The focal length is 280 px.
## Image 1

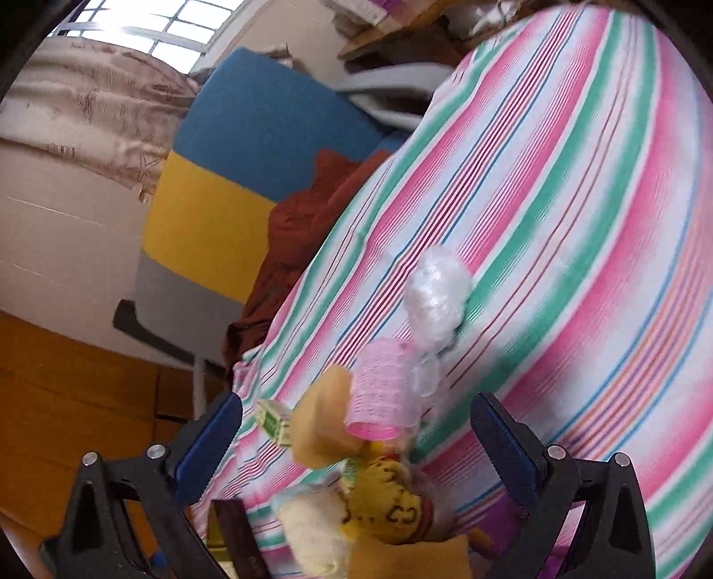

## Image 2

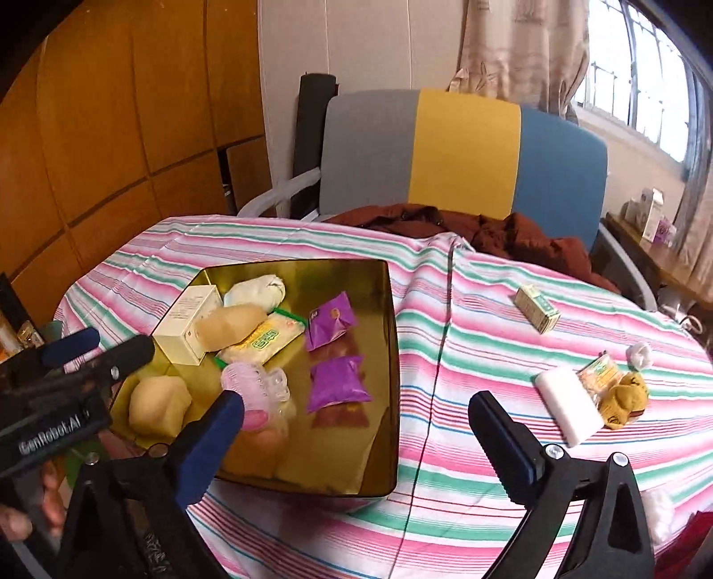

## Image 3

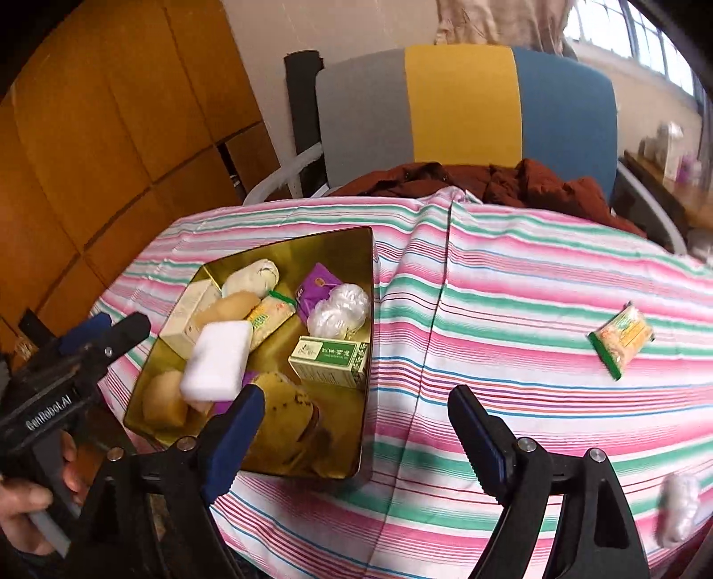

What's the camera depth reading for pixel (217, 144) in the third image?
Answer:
Around 39.3 inches
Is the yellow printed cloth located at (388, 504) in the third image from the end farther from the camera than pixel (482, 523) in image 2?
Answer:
Nope
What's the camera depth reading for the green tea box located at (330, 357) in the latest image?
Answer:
Around 9.1 inches
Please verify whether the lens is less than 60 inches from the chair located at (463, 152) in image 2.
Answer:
Yep
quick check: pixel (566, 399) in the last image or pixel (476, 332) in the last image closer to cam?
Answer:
Pixel (566, 399) in the last image
